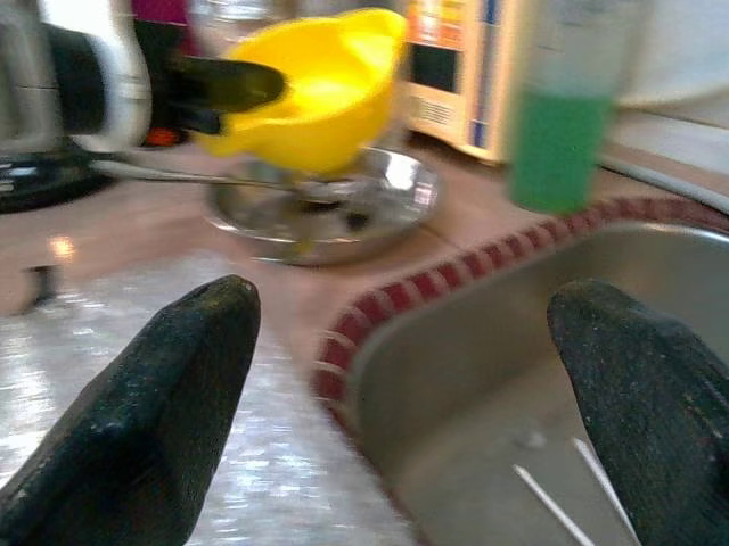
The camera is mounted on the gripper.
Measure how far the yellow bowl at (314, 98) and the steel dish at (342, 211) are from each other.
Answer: 0.077 meters
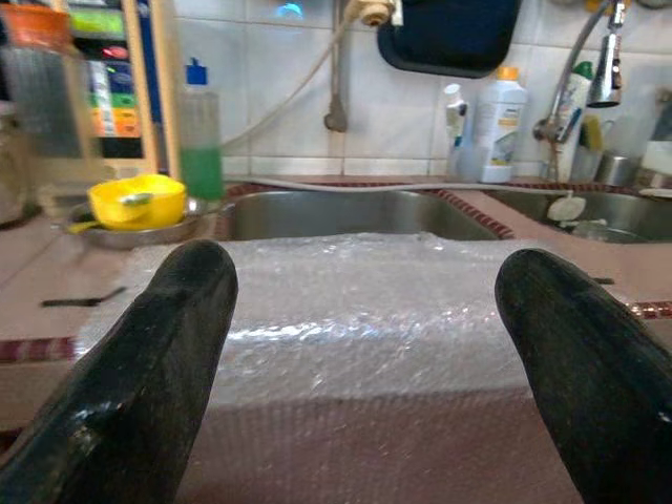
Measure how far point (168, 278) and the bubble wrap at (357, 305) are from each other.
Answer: 0.285 meters
